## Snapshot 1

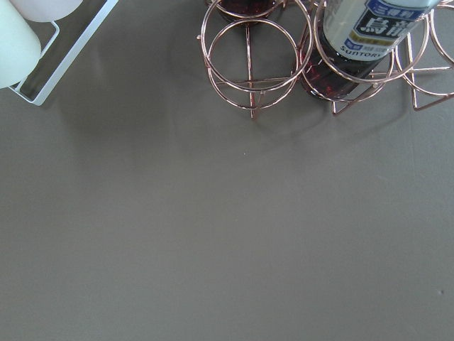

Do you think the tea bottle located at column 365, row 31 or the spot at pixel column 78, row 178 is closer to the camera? The tea bottle located at column 365, row 31
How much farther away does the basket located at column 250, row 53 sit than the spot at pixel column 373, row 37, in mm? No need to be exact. Roughly 146 mm
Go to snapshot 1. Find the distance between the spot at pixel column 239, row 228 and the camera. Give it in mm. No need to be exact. Roughly 366 mm
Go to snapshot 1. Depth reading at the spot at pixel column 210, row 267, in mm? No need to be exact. Roughly 365 mm
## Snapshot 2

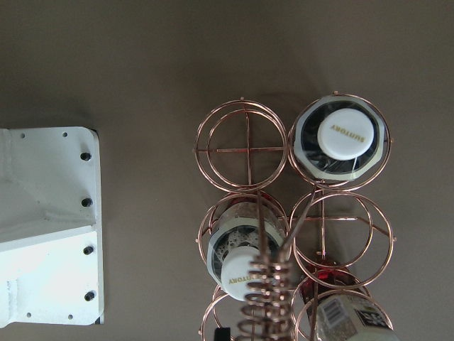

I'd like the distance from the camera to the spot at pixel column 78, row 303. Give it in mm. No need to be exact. Roughly 442 mm
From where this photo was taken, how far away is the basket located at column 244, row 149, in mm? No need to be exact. Roughly 418 mm
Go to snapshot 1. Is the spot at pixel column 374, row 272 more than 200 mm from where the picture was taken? Yep
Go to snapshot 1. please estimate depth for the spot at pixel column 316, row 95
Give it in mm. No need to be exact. Roughly 360 mm
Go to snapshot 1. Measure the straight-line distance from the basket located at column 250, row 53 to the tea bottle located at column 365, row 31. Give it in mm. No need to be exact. Roughly 170 mm
